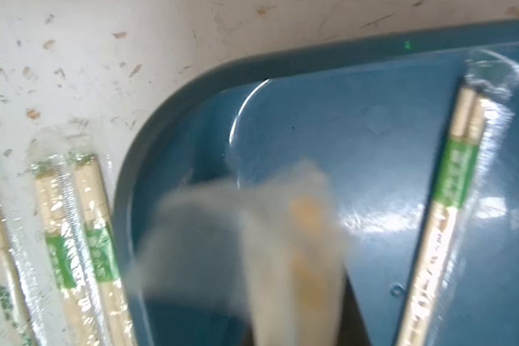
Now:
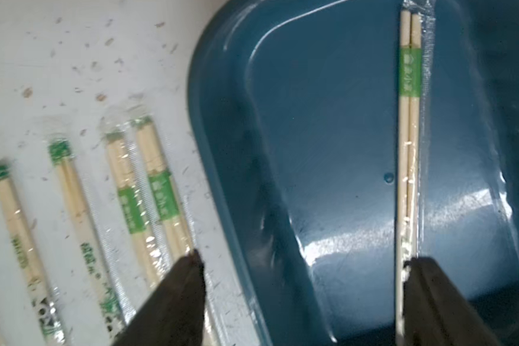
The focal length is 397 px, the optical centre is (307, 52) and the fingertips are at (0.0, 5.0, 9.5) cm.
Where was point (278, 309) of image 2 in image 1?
out of view
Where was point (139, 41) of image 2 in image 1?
[88, 52]
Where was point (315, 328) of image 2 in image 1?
out of view
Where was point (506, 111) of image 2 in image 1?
out of view
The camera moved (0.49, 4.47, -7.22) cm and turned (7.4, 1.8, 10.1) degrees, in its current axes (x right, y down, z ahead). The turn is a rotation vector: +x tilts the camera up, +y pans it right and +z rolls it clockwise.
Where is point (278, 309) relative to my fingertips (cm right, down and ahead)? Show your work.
Match in image 1: out of view, so can't triangulate
Depth ~ 20.2 cm
Right of the camera ~ -1.5 cm
Down from the camera ~ 12.3 cm
Offset = (right, down, depth) - fingertips = (-1.5, 12.3, 20.2) - (0.0, 5.0, 9.5) = (-1.5, 7.3, 10.7) cm
Between the fingers? no
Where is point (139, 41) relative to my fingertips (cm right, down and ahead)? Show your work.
Match in image 1: (88, 52)
Lens distortion: small
Without the rotation = (88, 52) rotated by (-7.4, -1.8, -10.1) degrees = (76, 145)
Parallax in y = 145 - 41 = 104 px
Pixels from centre = 145 - 52 = 93 px
Depth = (focal length * move down - pixels from centre * move ahead) / parallax = (397 * 4.47 - 93 * (-7.22)) / 104 = (1774.59 - (-671.46)) / 104 = 2446.05 / 104 = 23.5 cm
Right of the camera = (x - centre x) * depth / focal length = (139 - 307) * 23.5 / 397 = -9.9 cm
Down from the camera = (y - centre y) * depth / focal length = (41 - 52) * 23.5 / 397 = -0.7 cm
Offset = (right, down, depth) - fingertips = (-9.9, -0.7, 23.5) - (0.0, 5.0, 9.5) = (-9.9, -5.7, 14.0) cm
Between the fingers? no
